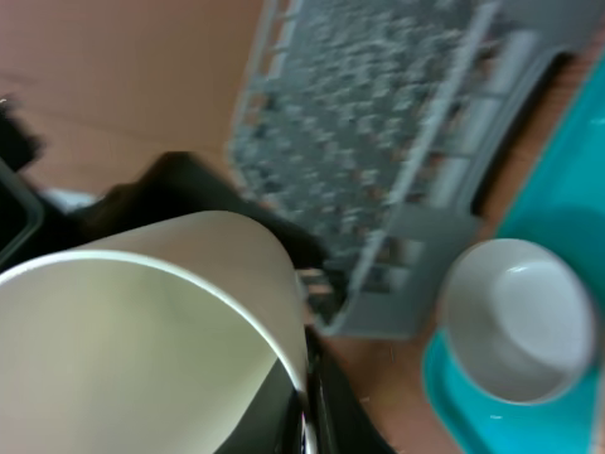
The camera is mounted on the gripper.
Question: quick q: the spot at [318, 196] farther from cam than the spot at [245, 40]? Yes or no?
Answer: no

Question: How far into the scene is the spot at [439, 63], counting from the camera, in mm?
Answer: About 429 mm.

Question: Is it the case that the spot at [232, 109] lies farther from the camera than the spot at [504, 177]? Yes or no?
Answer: yes

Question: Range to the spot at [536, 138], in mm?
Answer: 347 mm, roughly.

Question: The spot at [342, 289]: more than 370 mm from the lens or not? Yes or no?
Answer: yes

